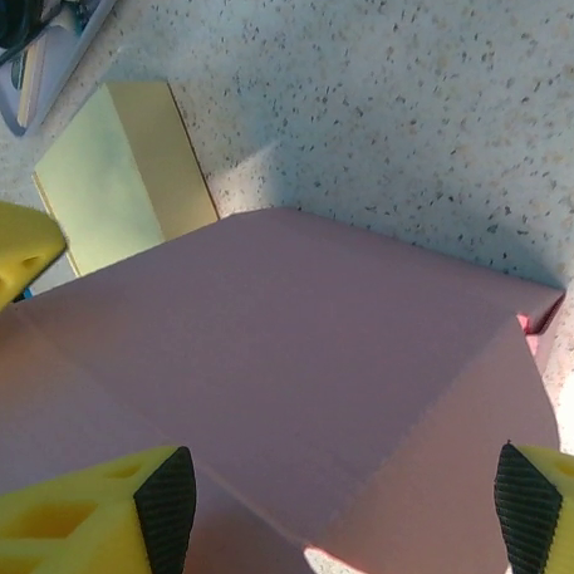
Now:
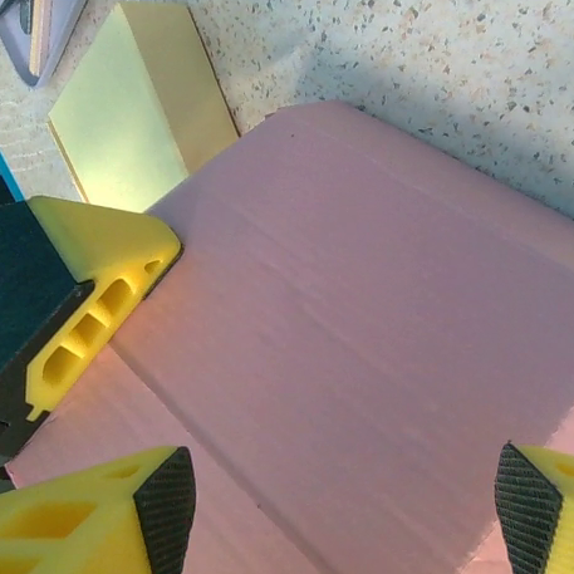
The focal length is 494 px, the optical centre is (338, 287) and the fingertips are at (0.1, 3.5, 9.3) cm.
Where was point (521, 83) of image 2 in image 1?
[446, 178]
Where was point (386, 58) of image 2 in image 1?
[337, 146]
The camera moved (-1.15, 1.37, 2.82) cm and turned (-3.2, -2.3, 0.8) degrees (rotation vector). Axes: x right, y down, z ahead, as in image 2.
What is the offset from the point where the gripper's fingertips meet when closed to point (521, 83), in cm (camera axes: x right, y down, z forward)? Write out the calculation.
Match in image 1: (446, 178)
Lens distortion: small
Corrected for the turn = (446, 178) rotated by (3.2, 2.3, -0.8) degrees = (467, 146)
Shift in y = 146 - 83 = 63 px
Pixels from centre = 146 - 287 = -141 px
Depth = (focal length × move down - pixels from centre × move ahead) / shift = (494 × 1.37 - (-141) × 2.82) / 63 = (676.78 - (-397.62)) / 63 = 1074.4 / 63 = 17.1 cm
Right of the camera ≈ 6.4 cm
Down from the camera ≈ -7.2 cm
From the fingertips = (right, down, depth) - fingertips = (6.4, -7.2, 17.1) - (0.1, 3.5, 9.3) = (6.3, -10.7, 7.8) cm
Is that point where the fingertips would close? no
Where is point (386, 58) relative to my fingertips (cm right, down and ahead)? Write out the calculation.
Match in image 1: (337, 146)
Lens distortion: small
Corrected for the turn = (337, 146) rotated by (3.2, 2.3, -0.8) degrees = (355, 115)
Shift in y = 115 - 58 = 57 px
Pixels from centre = 115 - 287 = -172 px
Depth = (focal length × move down - pixels from centre × move ahead) / shift = (494 × 1.37 - (-172) × 2.82) / 57 = (676.78 - (-485.04)) / 57 = 1161.82 / 57 = 20.4 cm
Right of the camera = (x - centre x) × depth / focal length = (386 - 338) × 20.4 / 494 = 2.0 cm
Down from the camera = (y - centre y) × depth / focal length = (58 - 287) × 20.4 / 494 = -9.5 cm
From the fingertips = (right, down, depth) - fingertips = (2.0, -9.5, 20.4) - (0.1, 3.5, 9.3) = (1.9, -13.0, 11.1) cm
Is that point where the fingertips would close? no
